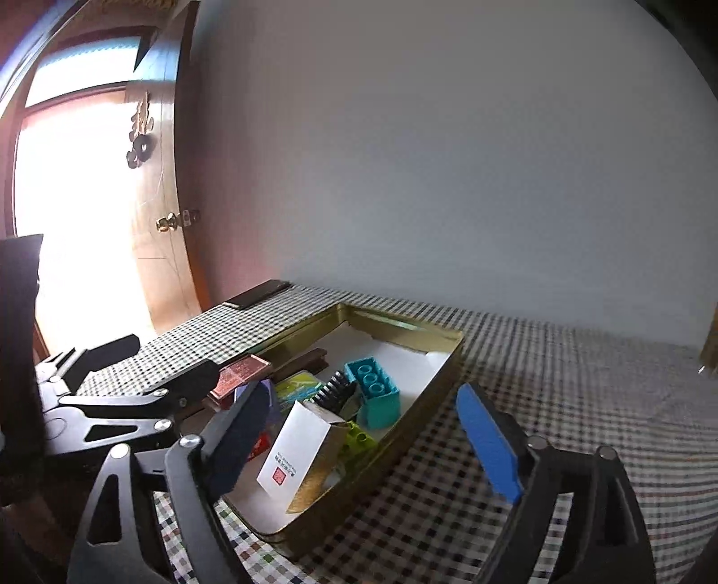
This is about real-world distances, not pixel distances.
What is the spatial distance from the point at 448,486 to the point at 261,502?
148 mm

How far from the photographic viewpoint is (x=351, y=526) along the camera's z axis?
0.15m

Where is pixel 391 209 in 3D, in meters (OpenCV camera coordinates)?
(0.057, -0.184, 0.484)

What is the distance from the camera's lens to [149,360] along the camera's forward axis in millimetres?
359

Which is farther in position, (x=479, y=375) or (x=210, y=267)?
(x=210, y=267)

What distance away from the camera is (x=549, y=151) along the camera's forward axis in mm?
300

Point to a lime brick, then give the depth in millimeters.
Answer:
[359,438], 181 millimeters

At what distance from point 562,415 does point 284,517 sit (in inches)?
11.00

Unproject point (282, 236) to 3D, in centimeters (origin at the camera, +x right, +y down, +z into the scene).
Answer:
(-19.6, -17.9, 65.3)

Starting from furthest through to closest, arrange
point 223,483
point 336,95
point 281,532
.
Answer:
1. point 336,95
2. point 281,532
3. point 223,483

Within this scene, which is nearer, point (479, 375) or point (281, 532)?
point (281, 532)

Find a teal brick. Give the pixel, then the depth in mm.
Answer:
(374, 386), 235 mm

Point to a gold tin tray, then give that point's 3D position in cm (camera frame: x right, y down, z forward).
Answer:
(422, 341), at (7.6, 4.1, 33.7)

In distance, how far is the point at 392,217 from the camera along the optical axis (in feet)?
1.61

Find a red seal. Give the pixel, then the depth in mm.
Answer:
[279, 476], 151 mm

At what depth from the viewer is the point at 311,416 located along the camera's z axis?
0.496 feet

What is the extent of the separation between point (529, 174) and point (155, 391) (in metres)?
0.50

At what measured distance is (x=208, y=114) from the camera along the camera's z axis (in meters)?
0.64

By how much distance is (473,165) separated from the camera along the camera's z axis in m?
0.38

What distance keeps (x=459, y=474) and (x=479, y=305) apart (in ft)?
1.10

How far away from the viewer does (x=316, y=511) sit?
12.8 cm
